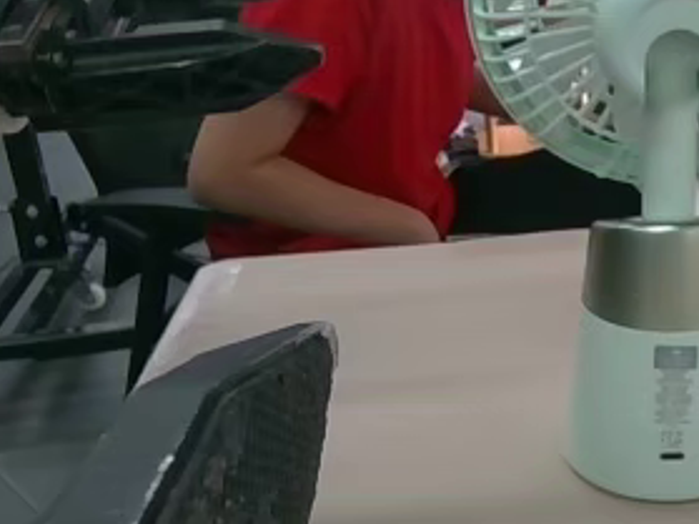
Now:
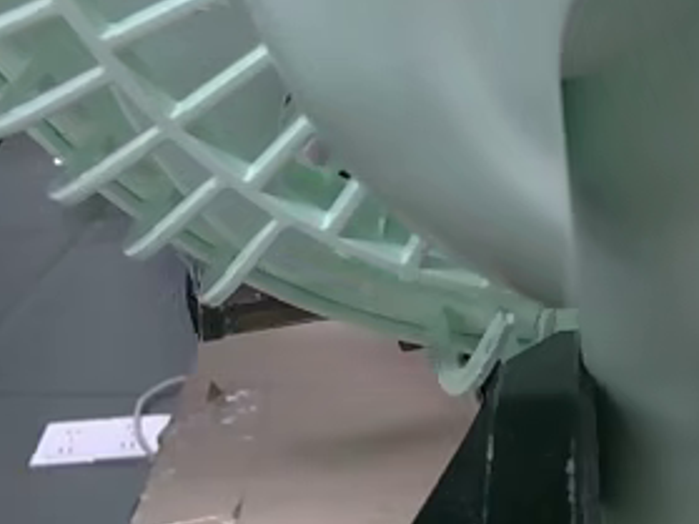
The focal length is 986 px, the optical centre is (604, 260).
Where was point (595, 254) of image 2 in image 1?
moved
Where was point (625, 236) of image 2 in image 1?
moved
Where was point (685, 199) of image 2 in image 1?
moved
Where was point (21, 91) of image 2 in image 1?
moved
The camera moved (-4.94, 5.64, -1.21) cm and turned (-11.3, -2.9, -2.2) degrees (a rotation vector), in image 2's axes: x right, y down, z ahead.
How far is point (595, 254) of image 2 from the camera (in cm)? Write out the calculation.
Same point in image 1: it moved, so can't triangulate
Depth ≈ 7.2 cm
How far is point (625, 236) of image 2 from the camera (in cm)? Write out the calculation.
Same point in image 1: it moved, so can't triangulate
Depth ≈ 7.1 cm
